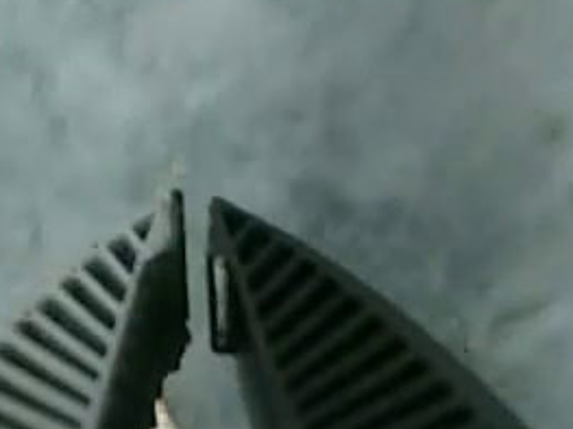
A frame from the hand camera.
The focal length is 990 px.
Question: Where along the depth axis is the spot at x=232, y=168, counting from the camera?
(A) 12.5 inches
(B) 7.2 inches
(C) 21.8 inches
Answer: (B)

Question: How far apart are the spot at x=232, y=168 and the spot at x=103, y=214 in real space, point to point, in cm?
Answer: 2.5 centimetres.

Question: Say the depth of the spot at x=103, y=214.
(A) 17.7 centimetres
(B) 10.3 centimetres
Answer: (A)

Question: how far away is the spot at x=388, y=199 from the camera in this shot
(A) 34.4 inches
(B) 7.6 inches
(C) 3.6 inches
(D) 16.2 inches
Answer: (B)

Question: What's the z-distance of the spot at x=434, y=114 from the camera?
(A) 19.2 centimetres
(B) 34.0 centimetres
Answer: (A)

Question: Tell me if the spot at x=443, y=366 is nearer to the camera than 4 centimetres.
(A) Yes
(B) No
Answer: (B)

